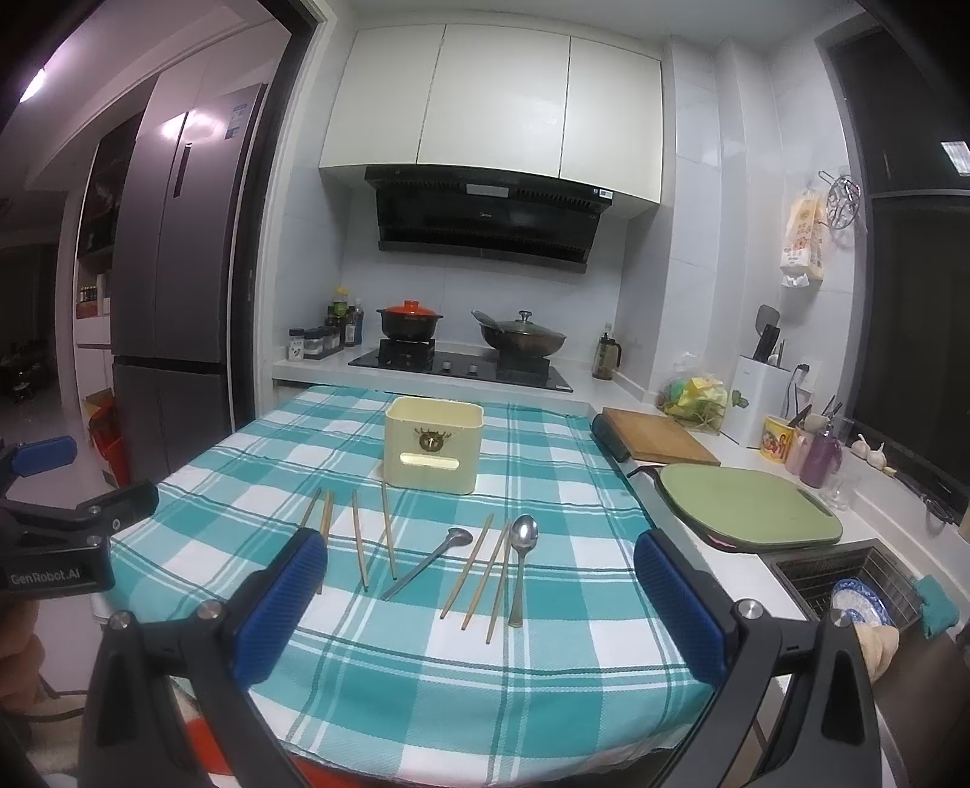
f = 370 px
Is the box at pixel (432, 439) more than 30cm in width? Nope
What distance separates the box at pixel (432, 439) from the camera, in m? Somewhere near 0.589m.
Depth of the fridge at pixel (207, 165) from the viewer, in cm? About 81.6cm.
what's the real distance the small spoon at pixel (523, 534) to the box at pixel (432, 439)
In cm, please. About 20.7cm.
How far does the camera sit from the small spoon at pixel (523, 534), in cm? Around 50.5cm.
